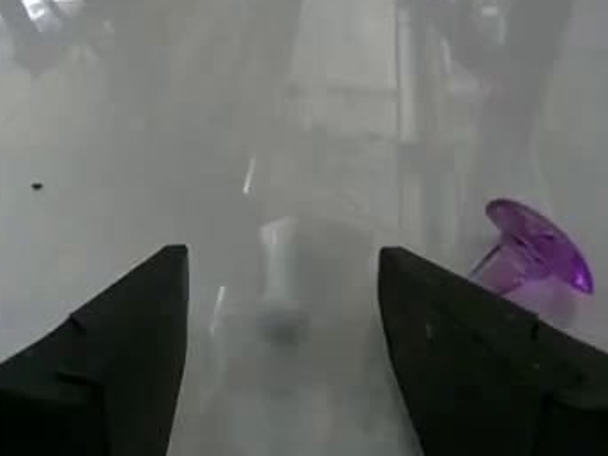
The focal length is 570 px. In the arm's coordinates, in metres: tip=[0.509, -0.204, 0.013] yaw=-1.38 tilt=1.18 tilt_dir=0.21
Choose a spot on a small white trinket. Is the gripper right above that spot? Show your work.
Small white trinket: at (280, 273)
Going straight down, the gripper lands at: (285, 297)
Error right in the picture ~ -0.001 m
Error up in the picture ~ 0.005 m
Picture right, in the arm's axes = (cos(yaw), sin(yaw)) = (cos(-1.38), sin(-1.38)) = (0.190, -0.982)
Picture up, in the arm's axes = (-sin(yaw), cos(yaw)) = (0.982, 0.190)
Move = error right * picture right + error up * picture up = -0.001 * (0.190, -0.982) + 0.005 * (0.982, 0.190) = (0.005, 0.002) m
Goal = tip + move = (0.509, -0.204) + (0.005, 0.002) = (0.514, -0.202) m
Length of the move = sqrt(0.005**2 + 0.002**2) = 0.005 m
Lined up (within 0.02 m)? 0.005 < 0.02, so yes
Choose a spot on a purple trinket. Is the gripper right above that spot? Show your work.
Purple trinket: at (536, 246)
Going straight down, the gripper lands at: (285, 297)
Error right in the picture ~ 0.050 m
Error up in the picture ~ 0.005 m
Picture right, in the arm's axes = (cos(yaw), sin(yaw)) = (cos(-1.38), sin(-1.38)) = (0.190, -0.982)
Picture up, in the arm's axes = (-sin(yaw), cos(yaw)) = (0.982, 0.190)
Move = error right * picture right + error up * picture up = 0.050 * (0.190, -0.982) + 0.005 * (0.982, 0.190) = (0.014, -0.048) m
Goal = tip + move = (0.509, -0.204) + (0.014, -0.048) = (0.523, -0.252) m
Length of the move = sqrt(0.014**2 + (-0.048)**2) = 0.050 m
Lined up (within 0.02 m)? 0.050 >= 0.02, so no
